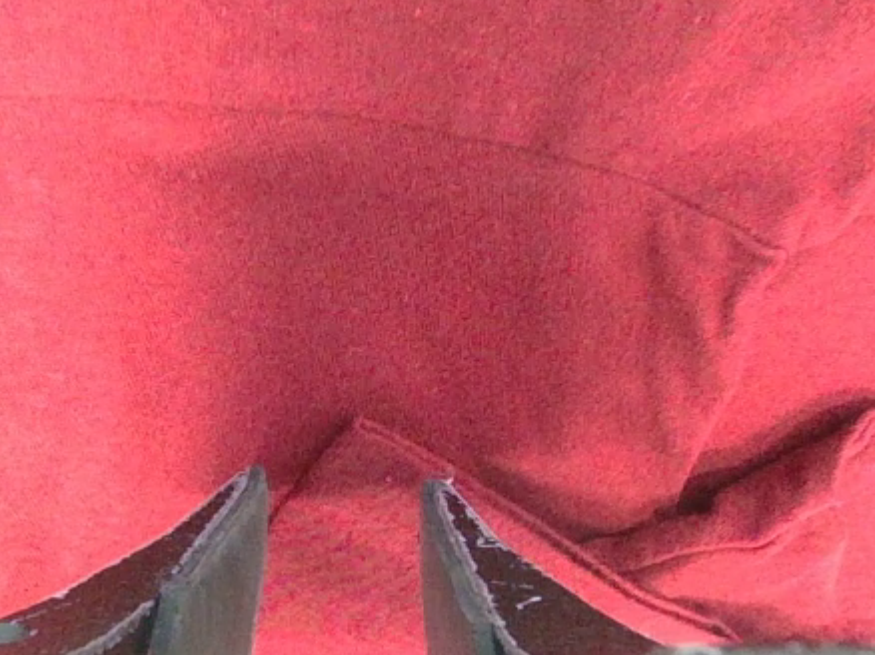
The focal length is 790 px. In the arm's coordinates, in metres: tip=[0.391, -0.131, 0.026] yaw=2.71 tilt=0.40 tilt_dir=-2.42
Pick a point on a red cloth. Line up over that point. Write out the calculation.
Red cloth: at (622, 210)
Spot straight below the gripper: (338, 477)
Offset right in the image ~ 0.049 m
Offset up in the image ~ 0.052 m
Image right, in the arm's axes = (cos(yaw), sin(yaw)) = (cos(2.71), sin(2.71)) = (-0.908, 0.418)
Image up, in the arm's axes = (-sin(yaw), cos(yaw)) = (-0.418, -0.908)
Move = offset right * image right + offset up * image up = 0.049 * (-0.908, 0.418) + 0.052 * (-0.418, -0.908) = (-0.066, -0.027) m
Goal = tip + move = (0.391, -0.131) + (-0.066, -0.027) = (0.325, -0.158) m
Distance to move = sqrt((-0.066)**2 + (-0.027)**2) = 0.071 m
Lined up before the move (within 0.02 m)? 0.071 >= 0.02, so no
